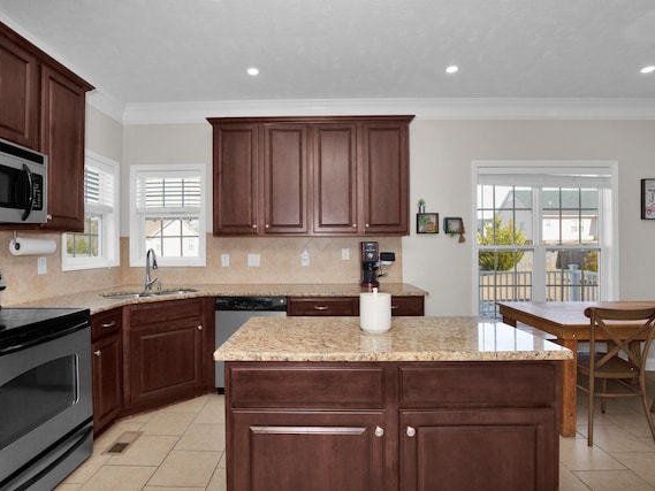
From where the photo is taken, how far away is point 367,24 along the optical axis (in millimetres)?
2592

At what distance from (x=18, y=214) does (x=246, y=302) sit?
1.72 meters

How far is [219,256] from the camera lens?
13.2ft

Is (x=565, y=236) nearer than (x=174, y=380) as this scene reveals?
No

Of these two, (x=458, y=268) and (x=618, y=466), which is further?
(x=458, y=268)

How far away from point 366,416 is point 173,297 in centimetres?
218

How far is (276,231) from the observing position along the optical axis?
369cm

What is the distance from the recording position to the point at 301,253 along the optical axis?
4044 mm

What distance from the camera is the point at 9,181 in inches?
82.2

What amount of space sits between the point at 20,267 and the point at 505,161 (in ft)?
13.9

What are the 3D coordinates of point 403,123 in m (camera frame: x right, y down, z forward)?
(0.69, -1.12, 3.71)

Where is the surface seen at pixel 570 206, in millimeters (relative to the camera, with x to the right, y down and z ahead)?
(2484, -400, 4215)

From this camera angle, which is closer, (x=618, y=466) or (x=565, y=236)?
(x=618, y=466)

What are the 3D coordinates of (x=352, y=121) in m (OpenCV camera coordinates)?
(0.23, -1.13, 3.68)

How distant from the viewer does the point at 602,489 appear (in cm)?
215

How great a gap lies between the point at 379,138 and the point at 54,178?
8.44 feet

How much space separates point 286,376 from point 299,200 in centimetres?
245

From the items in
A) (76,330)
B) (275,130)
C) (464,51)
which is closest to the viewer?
(76,330)

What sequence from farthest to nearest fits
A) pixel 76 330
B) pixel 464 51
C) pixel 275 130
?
pixel 275 130 > pixel 464 51 > pixel 76 330

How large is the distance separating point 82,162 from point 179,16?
120 cm

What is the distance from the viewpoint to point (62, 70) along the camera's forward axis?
2.56 m

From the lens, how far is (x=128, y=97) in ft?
12.2

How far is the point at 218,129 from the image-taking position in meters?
3.67
